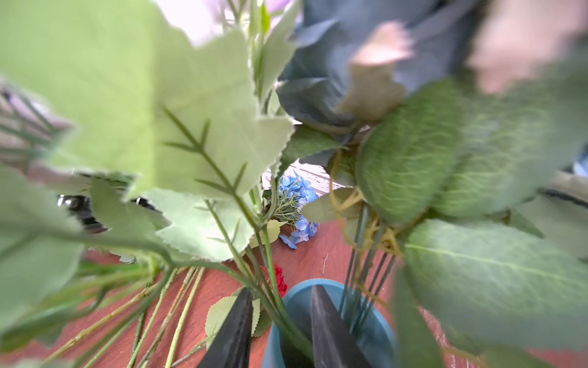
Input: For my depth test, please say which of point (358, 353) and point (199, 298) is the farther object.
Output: point (199, 298)
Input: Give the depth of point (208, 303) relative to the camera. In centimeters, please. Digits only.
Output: 34.5
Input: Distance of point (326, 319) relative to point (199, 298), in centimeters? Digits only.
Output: 35.0
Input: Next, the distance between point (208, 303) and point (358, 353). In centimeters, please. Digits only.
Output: 35.3
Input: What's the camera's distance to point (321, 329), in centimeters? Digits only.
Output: 7.3
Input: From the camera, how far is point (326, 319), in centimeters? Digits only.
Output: 7.2
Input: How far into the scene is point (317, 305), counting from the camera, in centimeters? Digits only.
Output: 8.0
